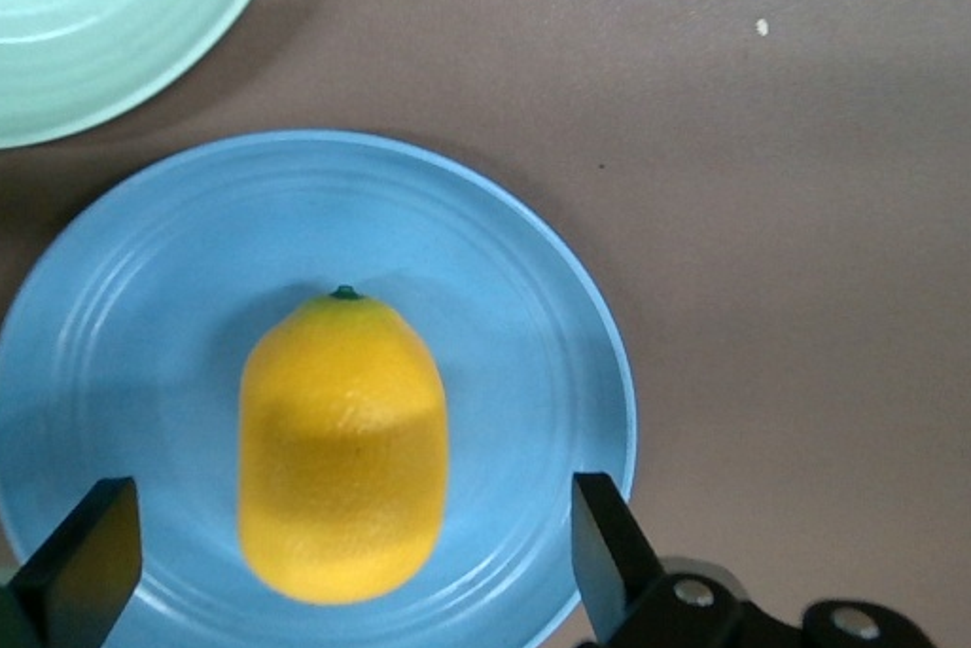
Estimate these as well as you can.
Of the two sideways gaps around the blue plate seen at x=133, y=332, is the gap to the left border the larger one?

No.

Which half of the photo would a careless crop have to discard to lose the part of the blue plate seen at x=133, y=332, right or left?

Left.

